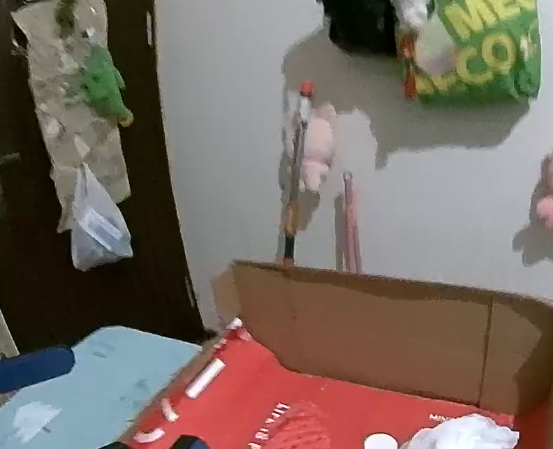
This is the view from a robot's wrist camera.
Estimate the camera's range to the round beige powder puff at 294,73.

round beige powder puff not visible

